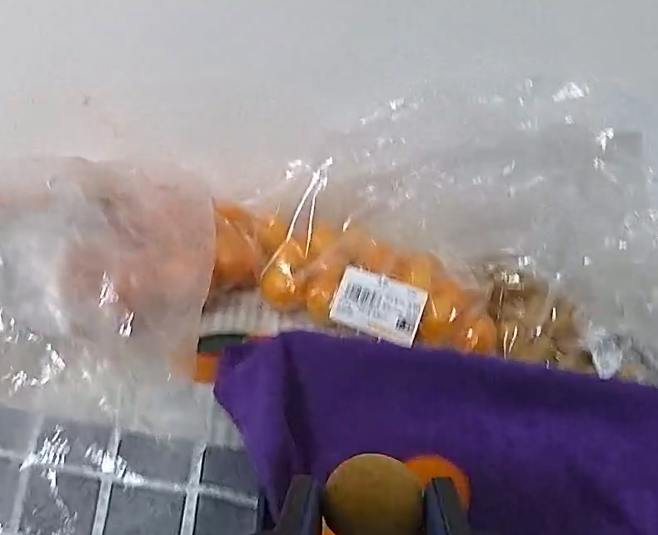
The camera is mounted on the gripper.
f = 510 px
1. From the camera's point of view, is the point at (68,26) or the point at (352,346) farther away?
the point at (68,26)
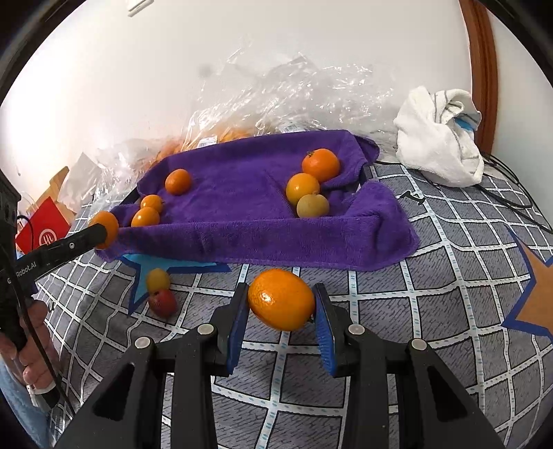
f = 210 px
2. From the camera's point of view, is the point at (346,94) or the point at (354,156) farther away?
the point at (346,94)
